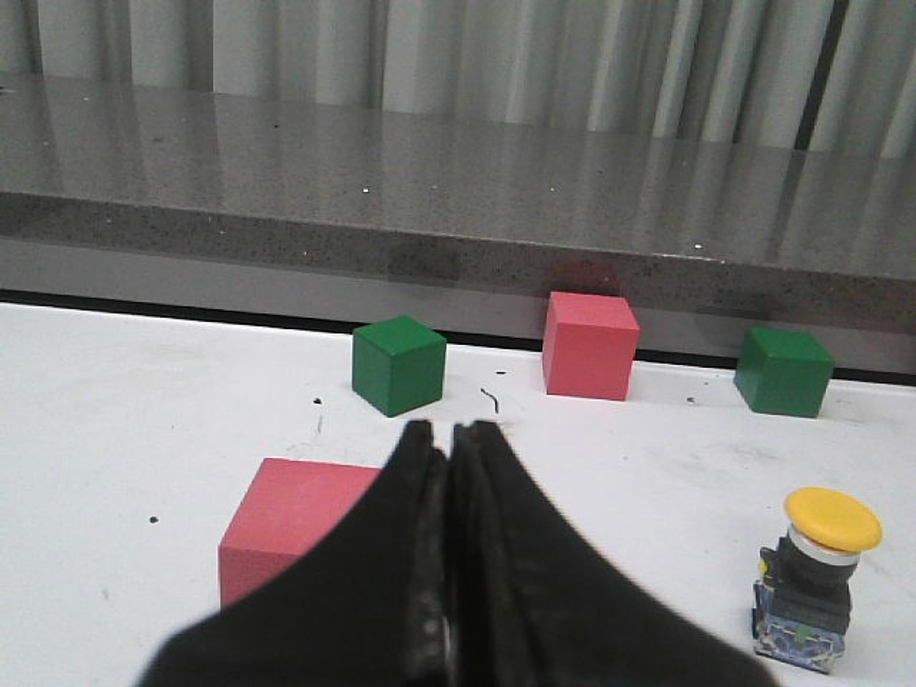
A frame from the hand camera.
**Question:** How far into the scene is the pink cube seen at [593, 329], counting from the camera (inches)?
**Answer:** From the lens, the pink cube seen at [593, 329] is about 19.8 in away.

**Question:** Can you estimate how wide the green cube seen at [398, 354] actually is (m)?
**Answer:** The green cube seen at [398, 354] measures 0.063 m across.

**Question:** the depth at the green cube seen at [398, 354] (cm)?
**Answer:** In this image, the depth of the green cube seen at [398, 354] is roughly 46.4 cm.

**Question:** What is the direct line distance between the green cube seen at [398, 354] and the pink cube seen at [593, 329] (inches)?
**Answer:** Measured point to point, the green cube seen at [398, 354] and the pink cube seen at [593, 329] are 5.6 in apart.

